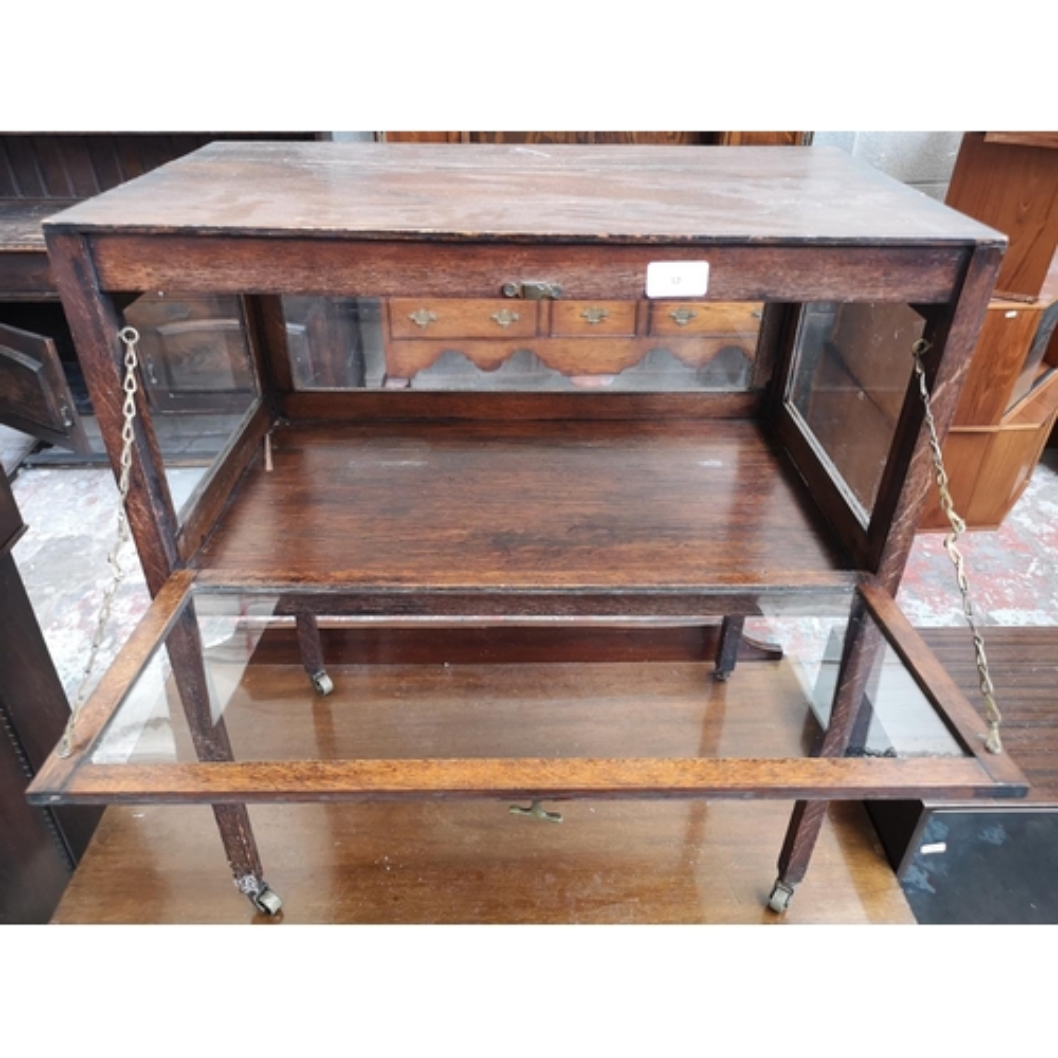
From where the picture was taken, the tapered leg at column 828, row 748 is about 41.0 in away.
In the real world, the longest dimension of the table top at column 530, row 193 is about 27.1 in.
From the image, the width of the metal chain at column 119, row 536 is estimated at 0.4 in.
